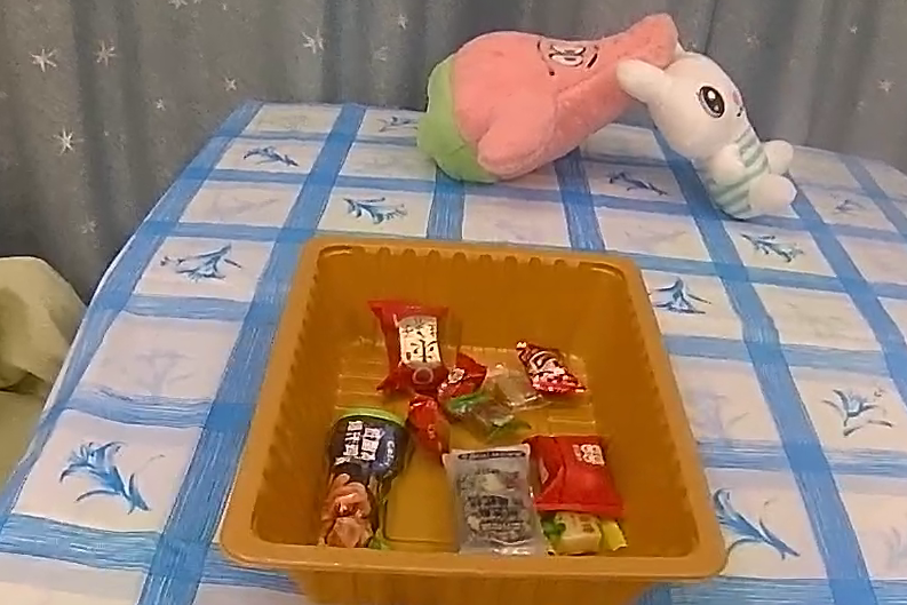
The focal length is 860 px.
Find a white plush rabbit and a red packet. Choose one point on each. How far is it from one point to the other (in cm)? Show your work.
White plush rabbit: at (697, 105), depth ~ 67.2 cm
Red packet: at (570, 462), depth ~ 45.1 cm
Offset in the image plane ~ 32.9 cm
Depth offset = 67.2 - 45.1 = 22.1 cm
Straight-line distance = sqrt(offset in the image plane**2 + depth offset**2) = sqrt(32.9**2 + 22.1**2) = 39.6 cm
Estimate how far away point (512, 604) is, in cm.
38.8
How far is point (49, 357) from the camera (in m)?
0.975
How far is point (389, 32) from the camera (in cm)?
90.6
